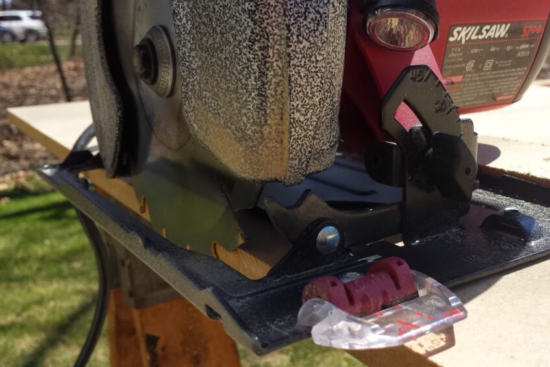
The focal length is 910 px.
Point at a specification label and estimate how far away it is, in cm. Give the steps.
Location: (489, 62)
Endpoints: (446, 88), (543, 25)
Apparent span = sqrt((543 - 446)^2 + (88 - 25)^2) = 116 px
Actual span ≈ 7.7 cm
Distance = focal length * actual span / apparent span = 910 * 7.7 / 116 = 60.4 cm
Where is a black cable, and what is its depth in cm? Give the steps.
Location: (102, 268)
Endpoints: (87, 360), (89, 126)
Apparent span = sqrt((89 - 87)^2 + (360 - 126)^2) = 234 px
Actual span ≈ 18.7 cm
Distance = focal length * actual span / apparent span = 910 * 18.7 / 234 = 72.7 cm
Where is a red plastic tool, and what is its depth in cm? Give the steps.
Location: (366, 288)
Endpoints: (302, 298), (413, 281)
Apparent span = sqrt((413 - 302)^2 + (298 - 281)^2) = 112 px
Actual span ≈ 5.1 cm
Distance = focal length * actual span / apparent span = 910 * 5.1 / 112 = 41.4 cm
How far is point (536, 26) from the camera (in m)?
0.615
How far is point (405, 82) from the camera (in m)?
0.453
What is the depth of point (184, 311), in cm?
72.3
